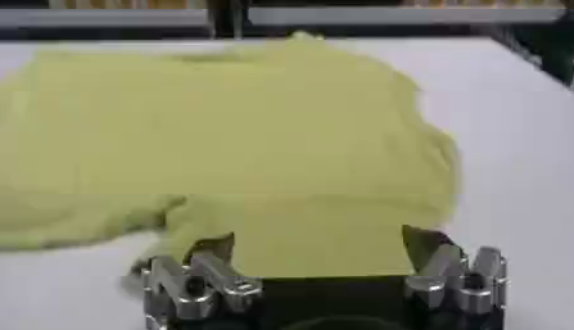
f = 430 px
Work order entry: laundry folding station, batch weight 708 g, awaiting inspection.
> I want to know how far the surface at [173, 161] is from the camera.
approx. 38.8 cm
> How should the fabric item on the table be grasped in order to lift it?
Pinch an edge gently between the fingers.
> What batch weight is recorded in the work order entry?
708 g
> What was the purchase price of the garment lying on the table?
The price of the garment cannot be determined from this photo.
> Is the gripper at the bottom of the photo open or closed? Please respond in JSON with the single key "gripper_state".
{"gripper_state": "open"}
